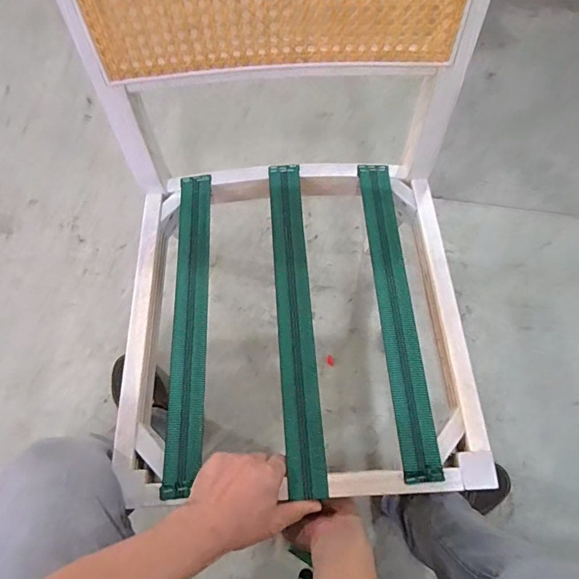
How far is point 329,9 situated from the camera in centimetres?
43.9

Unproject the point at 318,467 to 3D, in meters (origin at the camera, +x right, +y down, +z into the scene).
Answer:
(0.034, 0.210, 0.503)

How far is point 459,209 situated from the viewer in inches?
43.14

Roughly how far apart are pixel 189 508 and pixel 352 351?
1.983 ft

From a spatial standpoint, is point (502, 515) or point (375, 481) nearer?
point (375, 481)

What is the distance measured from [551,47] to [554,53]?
0.021m

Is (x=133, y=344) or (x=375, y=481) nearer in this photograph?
(x=375, y=481)

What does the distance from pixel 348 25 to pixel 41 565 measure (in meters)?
0.610

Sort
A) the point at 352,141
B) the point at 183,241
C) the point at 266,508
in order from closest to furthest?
the point at 266,508, the point at 183,241, the point at 352,141

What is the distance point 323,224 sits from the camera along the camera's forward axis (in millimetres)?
1095

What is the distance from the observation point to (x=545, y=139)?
1.185 meters

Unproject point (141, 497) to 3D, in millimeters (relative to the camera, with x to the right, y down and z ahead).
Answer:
(-176, 248, 509)

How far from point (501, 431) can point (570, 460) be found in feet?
0.491

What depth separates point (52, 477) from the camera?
433 mm

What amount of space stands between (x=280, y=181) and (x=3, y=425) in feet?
2.731

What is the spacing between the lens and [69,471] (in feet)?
1.439

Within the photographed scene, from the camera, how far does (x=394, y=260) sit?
1.944 feet

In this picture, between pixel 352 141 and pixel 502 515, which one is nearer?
pixel 502 515

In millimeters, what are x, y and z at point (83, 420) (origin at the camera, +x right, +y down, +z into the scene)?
(-461, 294, 956)

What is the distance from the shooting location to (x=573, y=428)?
0.908m

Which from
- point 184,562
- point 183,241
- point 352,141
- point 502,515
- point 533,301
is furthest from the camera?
point 352,141

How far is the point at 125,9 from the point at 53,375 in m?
0.824

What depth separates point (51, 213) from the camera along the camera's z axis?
1127mm
